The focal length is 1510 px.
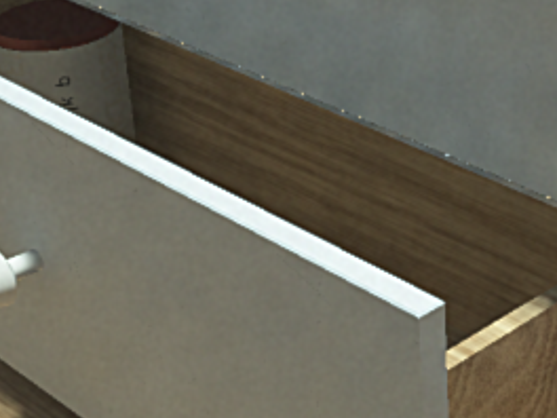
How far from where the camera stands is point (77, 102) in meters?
0.88

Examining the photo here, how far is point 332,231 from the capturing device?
827 mm

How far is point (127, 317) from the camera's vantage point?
0.67 meters

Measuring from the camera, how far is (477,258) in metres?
0.74

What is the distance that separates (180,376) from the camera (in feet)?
2.12

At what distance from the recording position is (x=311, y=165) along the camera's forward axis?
0.82 m

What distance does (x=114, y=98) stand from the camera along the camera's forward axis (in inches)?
35.06

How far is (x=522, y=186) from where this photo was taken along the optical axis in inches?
22.15

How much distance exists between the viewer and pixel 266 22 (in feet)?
2.07
